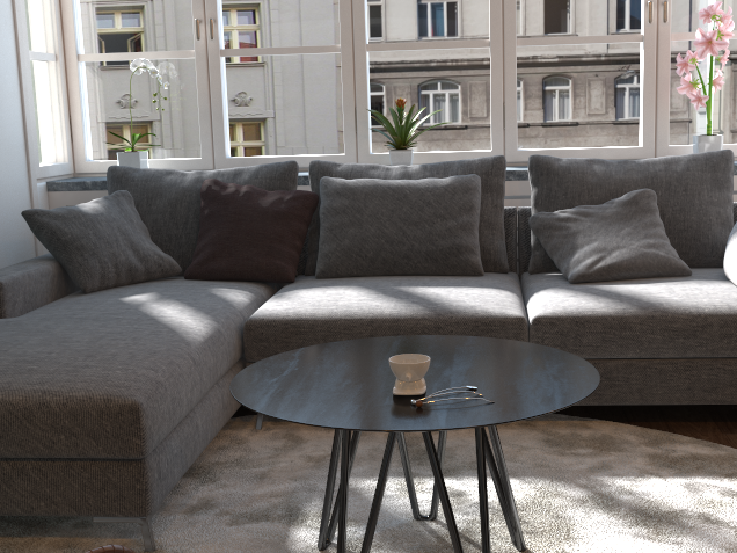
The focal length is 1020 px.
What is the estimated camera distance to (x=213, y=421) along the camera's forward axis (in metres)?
3.12

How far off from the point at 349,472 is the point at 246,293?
1.62 meters

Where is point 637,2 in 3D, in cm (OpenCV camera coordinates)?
(1441, -1461, 5478)

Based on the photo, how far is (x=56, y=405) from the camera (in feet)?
8.26

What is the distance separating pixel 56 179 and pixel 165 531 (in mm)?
2585

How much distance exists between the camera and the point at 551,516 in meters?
2.68

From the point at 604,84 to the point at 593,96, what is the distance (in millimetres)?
871

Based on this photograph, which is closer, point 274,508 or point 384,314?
point 274,508

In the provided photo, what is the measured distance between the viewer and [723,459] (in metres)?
3.06

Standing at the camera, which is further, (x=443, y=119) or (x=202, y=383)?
(x=443, y=119)

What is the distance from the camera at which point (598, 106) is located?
2213 inches

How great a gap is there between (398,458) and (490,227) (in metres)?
1.29

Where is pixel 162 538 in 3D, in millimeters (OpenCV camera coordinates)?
(-529, 675, 2639)

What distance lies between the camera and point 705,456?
122 inches

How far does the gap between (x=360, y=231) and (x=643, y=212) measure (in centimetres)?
110

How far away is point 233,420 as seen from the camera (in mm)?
3654

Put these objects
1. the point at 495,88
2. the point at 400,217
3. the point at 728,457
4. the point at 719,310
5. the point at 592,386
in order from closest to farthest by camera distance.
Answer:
the point at 592,386 < the point at 728,457 < the point at 719,310 < the point at 400,217 < the point at 495,88

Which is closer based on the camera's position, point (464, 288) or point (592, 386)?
point (592, 386)

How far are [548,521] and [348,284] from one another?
1.45 m

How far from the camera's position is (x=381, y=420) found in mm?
2025

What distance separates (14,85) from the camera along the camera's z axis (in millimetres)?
4409

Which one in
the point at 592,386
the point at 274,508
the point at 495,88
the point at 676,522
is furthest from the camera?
the point at 495,88

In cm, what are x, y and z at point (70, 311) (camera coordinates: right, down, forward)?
(-101, 12, 350)
